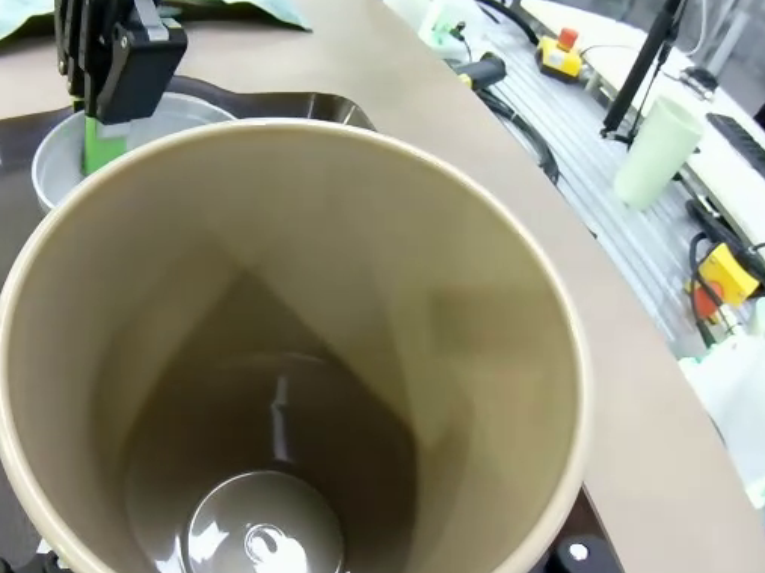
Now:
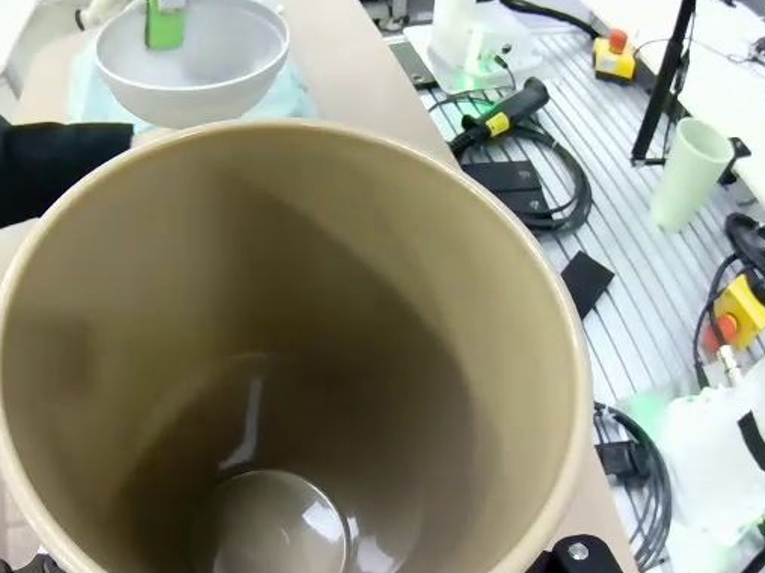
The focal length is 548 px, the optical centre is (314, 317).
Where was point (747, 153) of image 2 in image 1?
[697, 151]
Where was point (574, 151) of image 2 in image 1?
[533, 125]
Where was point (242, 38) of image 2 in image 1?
out of view
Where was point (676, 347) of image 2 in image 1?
[664, 313]
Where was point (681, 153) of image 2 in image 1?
[659, 124]
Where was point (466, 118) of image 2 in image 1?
hidden
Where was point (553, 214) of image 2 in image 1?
hidden
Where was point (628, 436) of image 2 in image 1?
hidden
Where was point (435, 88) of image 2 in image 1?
hidden
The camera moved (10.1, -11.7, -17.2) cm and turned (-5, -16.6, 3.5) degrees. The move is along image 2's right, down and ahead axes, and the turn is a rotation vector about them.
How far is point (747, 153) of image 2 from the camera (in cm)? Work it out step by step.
Same point in image 1: (697, 151)
Lens distortion: too large to triangulate
Depth by eye ≈ 68.8 cm
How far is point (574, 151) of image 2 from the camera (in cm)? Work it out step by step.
Same point in image 1: (533, 125)
Lens distortion: too large to triangulate
Depth by eye ≈ 79.0 cm
